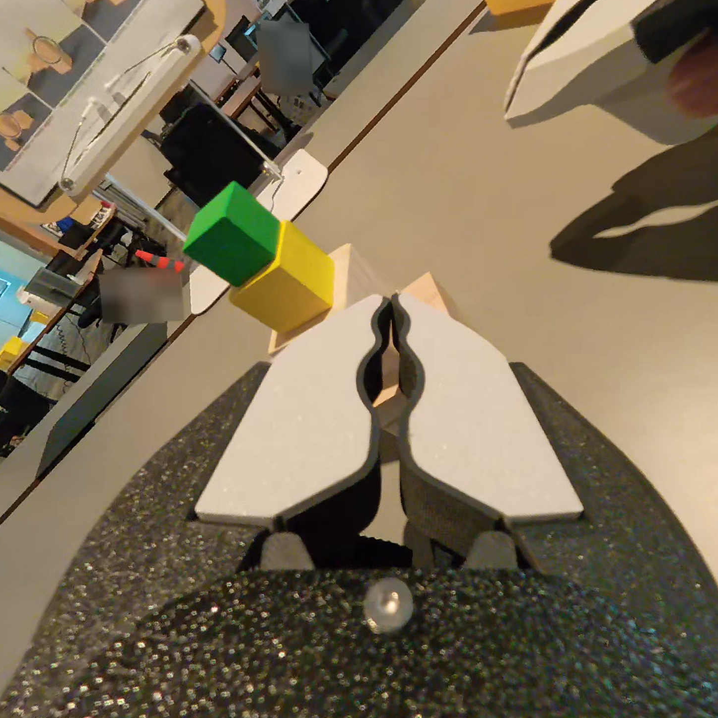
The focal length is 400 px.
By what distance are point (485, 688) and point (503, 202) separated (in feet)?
0.811

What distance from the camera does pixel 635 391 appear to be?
0.476 feet

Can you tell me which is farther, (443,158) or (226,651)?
(443,158)

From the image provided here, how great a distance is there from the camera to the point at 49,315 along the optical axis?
4.088 metres

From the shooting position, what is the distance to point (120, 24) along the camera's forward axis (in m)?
0.396

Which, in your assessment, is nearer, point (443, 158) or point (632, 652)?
point (632, 652)

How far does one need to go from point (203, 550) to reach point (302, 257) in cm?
9.9

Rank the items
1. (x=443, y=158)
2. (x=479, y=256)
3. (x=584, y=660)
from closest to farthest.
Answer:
(x=584, y=660)
(x=479, y=256)
(x=443, y=158)

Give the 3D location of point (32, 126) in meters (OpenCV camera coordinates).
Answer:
(-0.330, -0.239, 0.424)

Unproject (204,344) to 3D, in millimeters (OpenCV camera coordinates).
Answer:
(-155, -17, 425)

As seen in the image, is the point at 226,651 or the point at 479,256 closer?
the point at 226,651

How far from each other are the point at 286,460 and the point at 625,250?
0.180m

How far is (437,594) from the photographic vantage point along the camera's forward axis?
52mm

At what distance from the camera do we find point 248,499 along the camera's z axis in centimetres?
7.0

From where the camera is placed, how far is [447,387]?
89 mm

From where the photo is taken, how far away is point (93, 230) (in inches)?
201.35

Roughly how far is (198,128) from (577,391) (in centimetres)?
348.5

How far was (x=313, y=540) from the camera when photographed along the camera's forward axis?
71mm

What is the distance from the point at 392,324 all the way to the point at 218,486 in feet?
0.251

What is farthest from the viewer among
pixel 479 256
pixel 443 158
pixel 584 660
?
pixel 443 158

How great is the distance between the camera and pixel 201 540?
0.065 metres

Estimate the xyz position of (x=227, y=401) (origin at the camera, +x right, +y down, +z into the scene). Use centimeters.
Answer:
(-2.7, 0.9, 8.9)

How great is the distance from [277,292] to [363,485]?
0.083m
